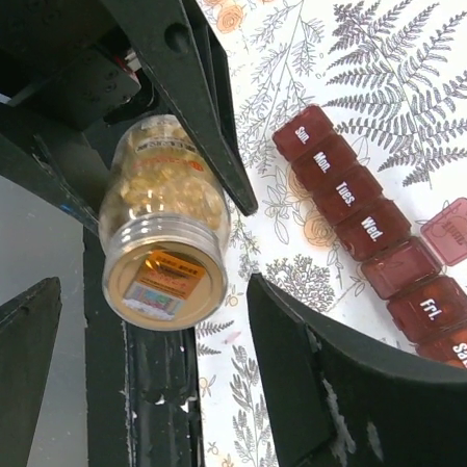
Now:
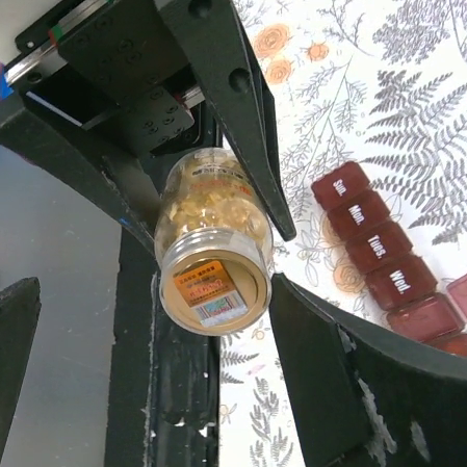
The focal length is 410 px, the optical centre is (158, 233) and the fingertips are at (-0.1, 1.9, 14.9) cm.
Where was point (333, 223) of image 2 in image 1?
[298, 174]
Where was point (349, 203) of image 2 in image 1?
[314, 151]
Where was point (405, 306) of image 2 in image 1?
[379, 254]
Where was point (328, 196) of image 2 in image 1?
[291, 146]
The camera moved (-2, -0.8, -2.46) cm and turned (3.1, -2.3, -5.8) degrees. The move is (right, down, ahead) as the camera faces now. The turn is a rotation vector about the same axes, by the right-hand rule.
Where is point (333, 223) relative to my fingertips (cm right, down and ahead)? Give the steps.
In image 1: (298, 174)
Lens distortion: small
With the camera's turn undone = (298, 174) rotated by (-3.1, 2.3, 5.8) degrees = (320, 211)
Parallax in x = 320 - 333 = -13 px
Pixels from centre = 320 - 158 = 162 px
Depth = (focal length · move right - pixels from centre · move ahead) / parallax = (410 · (-2) - 162 · (-2.46)) / (-13) = (-820 - (-398.52)) / (-13) = -421.48 / (-13) = 32.4 cm
Right of the camera = (x - centre x) · depth / focal length = (333 - 158) · 32.4 / 410 = 13.8 cm
Down from the camera = (y - centre y) · depth / focal length = (223 - 233) · 32.4 / 410 = -0.8 cm
From the fingertips = (right, down, depth) - fingertips = (13.8, -0.8, 32.4) - (-0.1, 1.9, 14.9) = (13.9, -2.7, 17.5) cm
Is that point where the fingertips would close? no
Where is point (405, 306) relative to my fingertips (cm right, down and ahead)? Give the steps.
In image 1: (379, 254)
Lens distortion: small
With the camera's turn undone = (379, 254) rotated by (-3.1, 2.3, 5.8) degrees = (398, 301)
Parallax in x = 398 - 405 = -7 px, too small to triangulate
Depth by eye ≈ 27.4 cm
Right of the camera ≈ 16.7 cm
Down from the camera ≈ 4.9 cm
From the fingertips = (right, down, depth) - fingertips = (16.7, 4.9, 27.4) - (-0.1, 1.9, 14.9) = (16.8, 3.0, 12.5) cm
Is that point where the fingertips would close? no
